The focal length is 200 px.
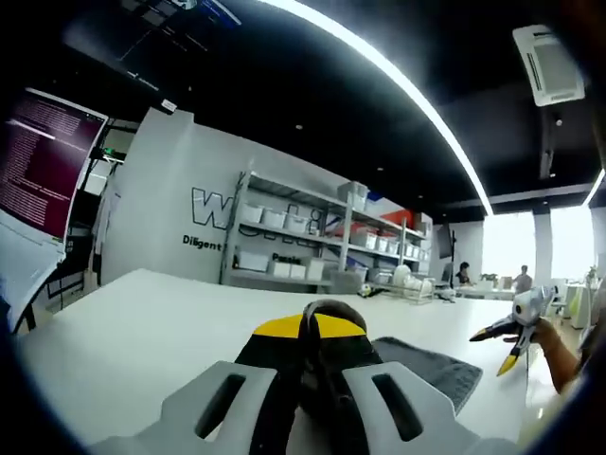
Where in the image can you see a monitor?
(43,161)

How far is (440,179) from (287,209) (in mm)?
3286

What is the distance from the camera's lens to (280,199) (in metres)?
2.994

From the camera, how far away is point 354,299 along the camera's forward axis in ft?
3.990

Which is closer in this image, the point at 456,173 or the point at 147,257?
the point at 147,257

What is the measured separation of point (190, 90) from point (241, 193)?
1591mm

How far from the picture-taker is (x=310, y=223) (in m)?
3.253

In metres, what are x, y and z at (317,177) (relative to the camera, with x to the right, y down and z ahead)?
(0.191, -0.853, 3.437)

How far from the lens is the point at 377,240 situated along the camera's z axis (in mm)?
3199

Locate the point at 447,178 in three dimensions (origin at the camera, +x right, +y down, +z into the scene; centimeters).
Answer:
(302.0, -102.8, 345.1)

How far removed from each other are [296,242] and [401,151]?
2.303m

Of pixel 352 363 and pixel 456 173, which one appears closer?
pixel 352 363

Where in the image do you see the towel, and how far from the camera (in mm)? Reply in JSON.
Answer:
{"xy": [431, 365], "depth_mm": 298}

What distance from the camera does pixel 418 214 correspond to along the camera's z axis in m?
4.799

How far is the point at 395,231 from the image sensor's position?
395.9 centimetres

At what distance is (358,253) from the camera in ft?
12.157

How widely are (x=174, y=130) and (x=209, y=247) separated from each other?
1.708 meters

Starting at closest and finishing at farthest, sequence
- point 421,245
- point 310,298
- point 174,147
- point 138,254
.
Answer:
1. point 310,298
2. point 138,254
3. point 174,147
4. point 421,245

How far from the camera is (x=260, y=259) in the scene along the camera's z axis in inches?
96.25
